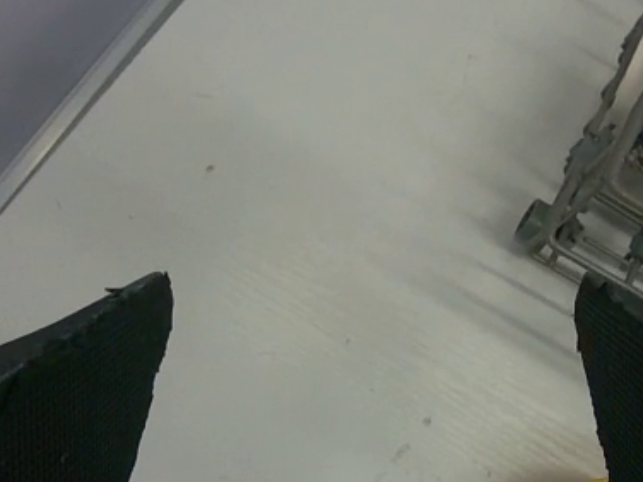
Q1. Now find how far the spot at pixel (x=431, y=390) is from the spot at pixel (x=631, y=455). Report lengths in cm. No need to be exact. Spell it out.
A1. Twenty-seven centimetres.

Q2. Now find how far the spot at pixel (x=570, y=440) is from the spot at pixel (x=431, y=96). Report lengths in cm. No need to be exact. Spell it out.
A2. Twenty-two centimetres.

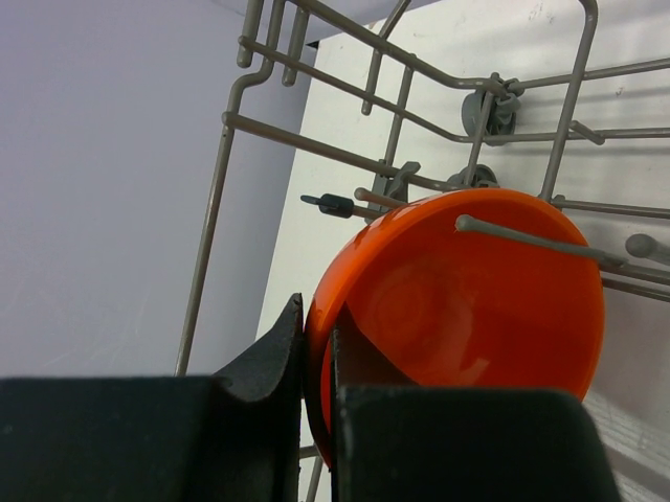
Q3. Now find how far the spot at pixel (x=207, y=30) is from the spot at pixel (x=109, y=95). Report lengths in cm. No need to be exact. Spell it out.
A3. Twelve centimetres.

Q4. Now find how far the spot at pixel (x=275, y=284) is from the spot at pixel (x=56, y=221). Report lengths in cm. No need to be exact. Spell it out.
A4. Twenty-two centimetres.

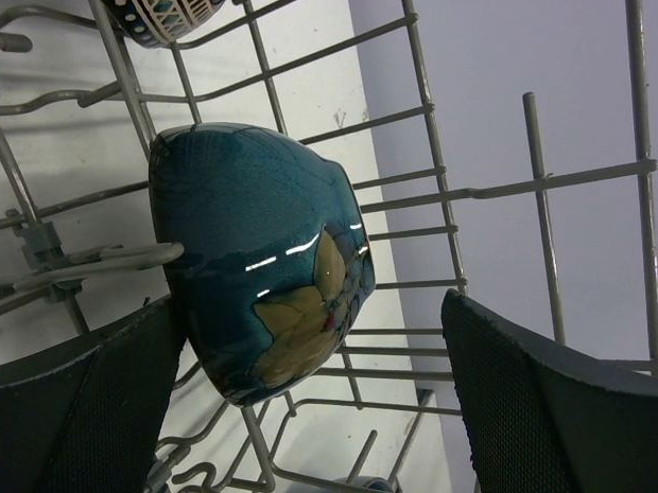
Q5. Now find how far the spot at pixel (x=328, y=186) is from the spot at pixel (x=437, y=427). Report lengths in cm. No need to be exact. Spell it out.
A5. Sixty-six centimetres.

Q6. Now find how far the spot at pixel (x=140, y=59) is from the spot at pixel (x=304, y=158). Report lengths in cm. No need to be exact. Spell it out.
A6. Sixteen centimetres.

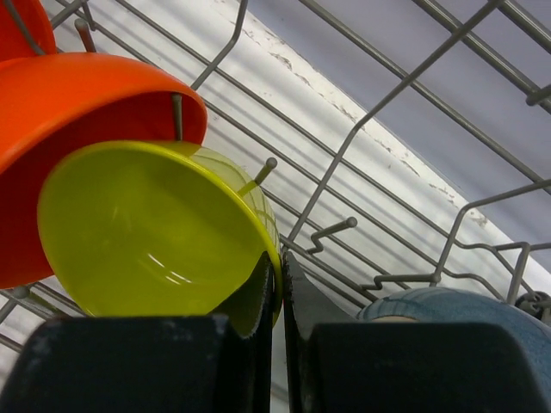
Q7. Now find how far the spot at pixel (x=36, y=257) is from the spot at pixel (x=286, y=392). Report lengths in cm. No need to be exact. Spell it out.
A7. Sixteen centimetres.

Q8. Now find how far the spot at pixel (x=57, y=101) is from the spot at pixel (x=115, y=126). Report lengths in cm. No need to be exact. Spell it out.
A8. Eight centimetres.

